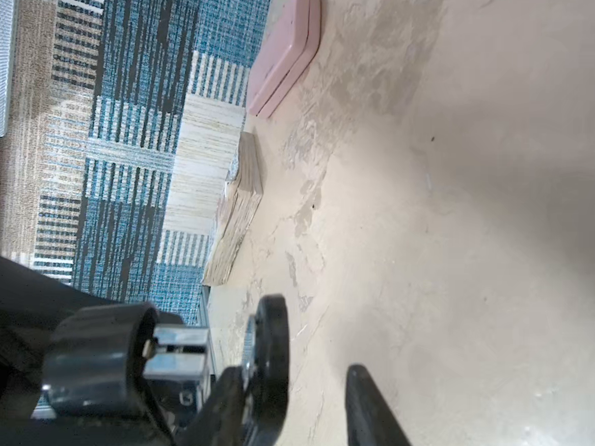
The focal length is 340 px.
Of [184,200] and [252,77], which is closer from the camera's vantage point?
[252,77]

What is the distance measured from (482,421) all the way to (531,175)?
0.09m

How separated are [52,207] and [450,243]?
66.4 cm

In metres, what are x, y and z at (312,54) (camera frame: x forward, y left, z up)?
(0.333, -0.015, 0.159)

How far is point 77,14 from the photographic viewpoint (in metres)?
0.51

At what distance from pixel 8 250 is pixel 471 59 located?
2.442 ft

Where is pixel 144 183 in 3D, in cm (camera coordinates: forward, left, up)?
(63.6, 28.6, 7.1)

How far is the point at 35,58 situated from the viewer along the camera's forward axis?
20.20 inches

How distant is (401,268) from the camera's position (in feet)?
0.64

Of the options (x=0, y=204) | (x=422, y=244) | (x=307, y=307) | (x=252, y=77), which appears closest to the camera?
(x=422, y=244)

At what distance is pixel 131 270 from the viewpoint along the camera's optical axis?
0.69 metres

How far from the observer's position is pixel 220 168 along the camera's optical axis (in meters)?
0.67

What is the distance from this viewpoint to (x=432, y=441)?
0.17 meters

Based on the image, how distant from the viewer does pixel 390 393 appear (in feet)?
0.63

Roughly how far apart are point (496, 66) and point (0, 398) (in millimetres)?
240

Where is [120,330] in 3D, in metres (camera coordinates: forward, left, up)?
(0.097, 0.048, -0.027)

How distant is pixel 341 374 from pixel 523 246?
5.78 inches

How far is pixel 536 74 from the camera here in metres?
0.13

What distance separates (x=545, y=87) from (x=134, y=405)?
0.17 meters

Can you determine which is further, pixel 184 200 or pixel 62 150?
pixel 184 200

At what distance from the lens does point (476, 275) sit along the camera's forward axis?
0.15 metres

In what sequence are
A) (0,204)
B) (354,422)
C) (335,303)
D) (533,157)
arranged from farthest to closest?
1. (0,204)
2. (335,303)
3. (533,157)
4. (354,422)

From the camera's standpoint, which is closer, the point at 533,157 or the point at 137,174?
the point at 533,157
